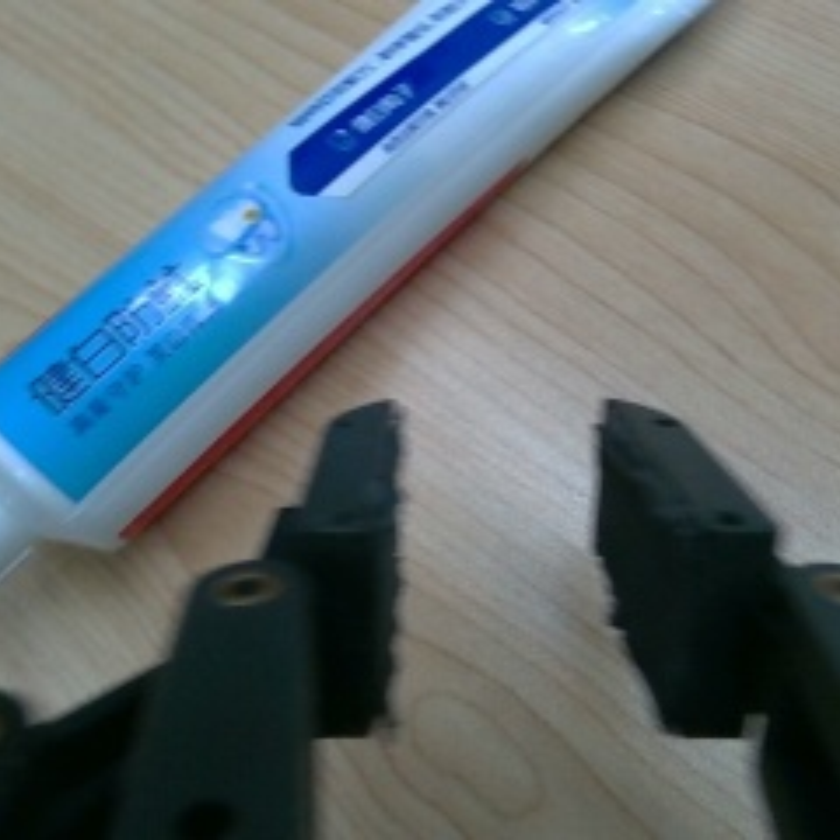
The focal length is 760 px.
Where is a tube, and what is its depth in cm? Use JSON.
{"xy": [271, 264], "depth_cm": 13.4}
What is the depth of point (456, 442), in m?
0.150
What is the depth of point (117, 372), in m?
0.125
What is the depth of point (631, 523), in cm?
8.5
